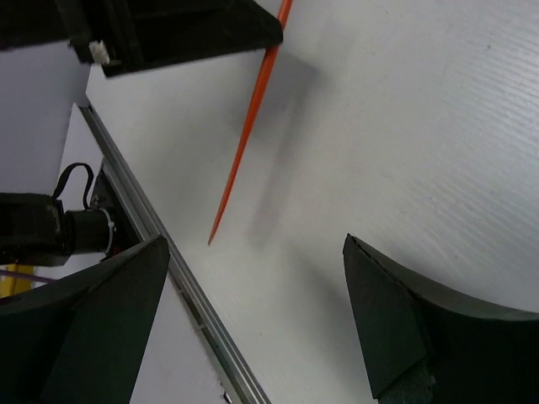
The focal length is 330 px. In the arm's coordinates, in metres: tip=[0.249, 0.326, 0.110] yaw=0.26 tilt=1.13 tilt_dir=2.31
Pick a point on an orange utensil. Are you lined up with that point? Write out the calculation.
Orange utensil: pixel (270, 56)
Going straight down, the gripper lands at: (361, 237)
Offset right in the image ≈ -0.023 m
Offset up in the image ≈ 0.108 m
Image right, in the arm's axes = (cos(yaw), sin(yaw)) = (cos(0.26), sin(0.26)) = (0.966, 0.257)
Image up, in the arm's axes = (-sin(yaw), cos(yaw)) = (-0.257, 0.966)
Move = offset right × image right + offset up × image up = -0.023 × (0.966, 0.257) + 0.108 × (-0.257, 0.966) = (-0.050, 0.098) m
New position = tip + move = (0.249, 0.326) + (-0.050, 0.098) = (0.199, 0.424) m
Distance to move = √((-0.050)² + 0.098²) = 0.110 m
Lined up (within 0.02 m)? 0.110 ≥ 0.02, so no
